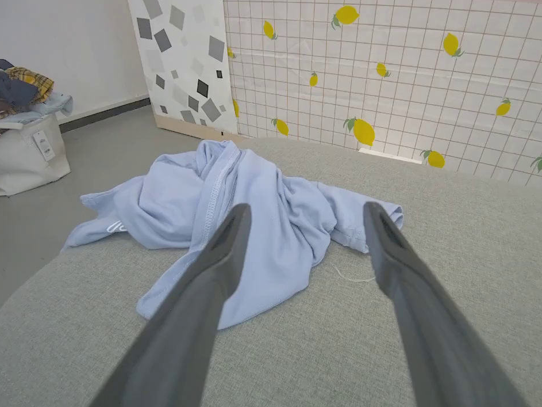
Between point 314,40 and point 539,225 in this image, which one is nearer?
point 539,225

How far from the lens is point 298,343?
0.223 m

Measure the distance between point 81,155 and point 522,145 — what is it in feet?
5.755

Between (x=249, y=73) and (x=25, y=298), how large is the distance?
1.009m

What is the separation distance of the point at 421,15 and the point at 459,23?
0.102 meters

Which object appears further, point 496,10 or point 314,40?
point 314,40

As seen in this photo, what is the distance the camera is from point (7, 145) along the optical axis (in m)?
1.006

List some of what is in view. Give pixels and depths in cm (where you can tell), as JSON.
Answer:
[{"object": "loose thread", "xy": [352, 277]}, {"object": "white basket", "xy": [10, 159], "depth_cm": 103.4}]

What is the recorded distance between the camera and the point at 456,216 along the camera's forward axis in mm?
323

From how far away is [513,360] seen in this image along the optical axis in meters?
0.191

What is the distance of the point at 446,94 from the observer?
0.774m

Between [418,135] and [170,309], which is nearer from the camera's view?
[170,309]

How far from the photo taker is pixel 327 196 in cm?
31.1

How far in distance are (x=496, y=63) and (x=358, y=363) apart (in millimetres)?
871

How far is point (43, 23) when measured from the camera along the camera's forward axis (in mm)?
1317

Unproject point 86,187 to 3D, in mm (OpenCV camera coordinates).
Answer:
(-719, -62, 1145)

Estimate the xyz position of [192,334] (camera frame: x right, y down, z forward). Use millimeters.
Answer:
(-18, 30, 67)

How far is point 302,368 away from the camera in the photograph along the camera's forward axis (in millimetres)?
210
